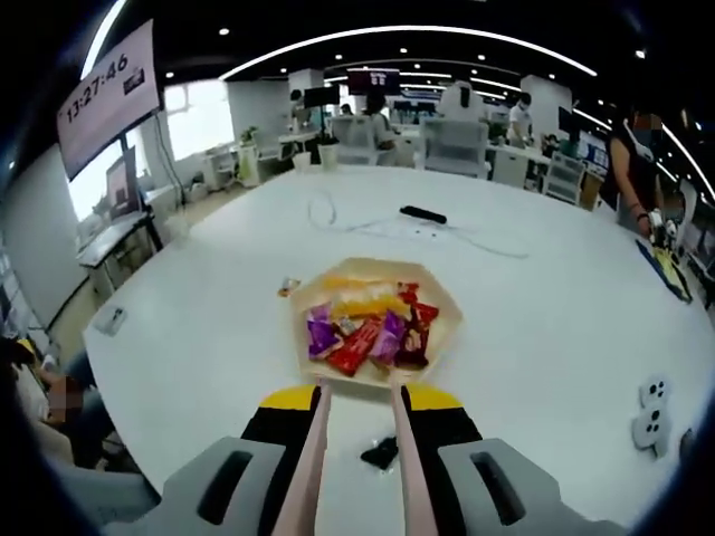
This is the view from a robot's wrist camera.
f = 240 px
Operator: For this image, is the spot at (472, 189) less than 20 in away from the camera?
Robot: no
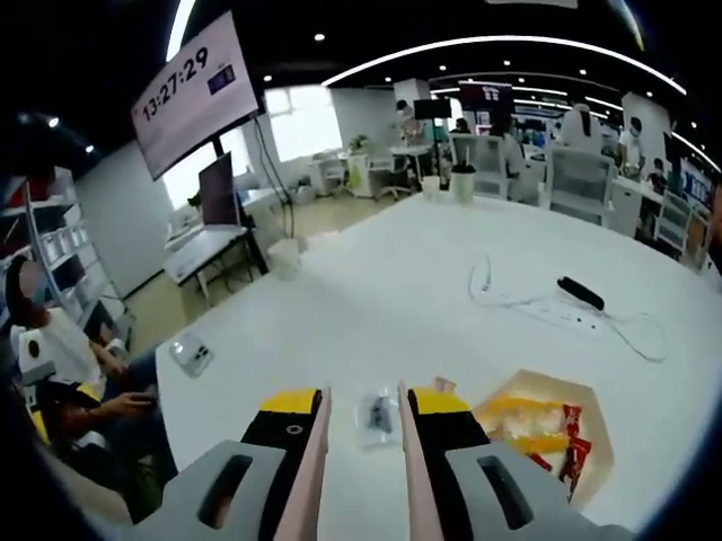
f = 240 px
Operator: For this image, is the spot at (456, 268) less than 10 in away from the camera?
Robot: no
